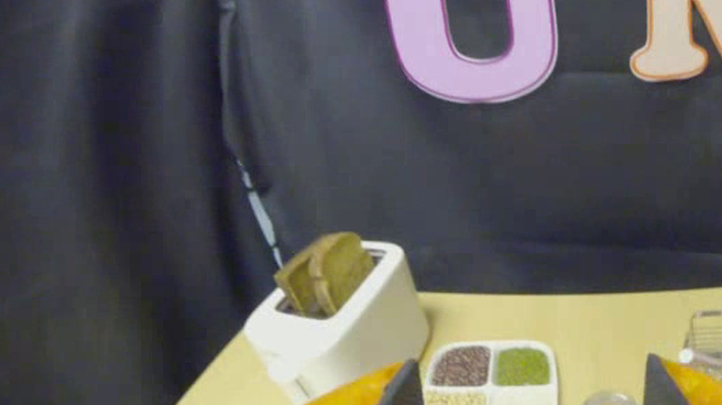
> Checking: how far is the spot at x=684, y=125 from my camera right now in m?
That's 0.506 meters.
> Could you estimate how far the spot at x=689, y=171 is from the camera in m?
The spot at x=689, y=171 sits about 0.528 meters away.
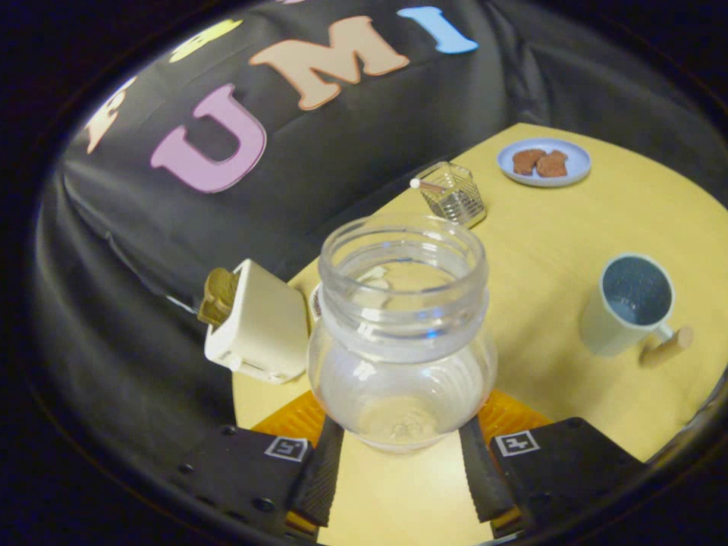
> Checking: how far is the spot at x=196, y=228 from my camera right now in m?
That's 0.569 meters.
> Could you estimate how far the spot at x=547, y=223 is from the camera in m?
The spot at x=547, y=223 sits about 0.306 meters away.
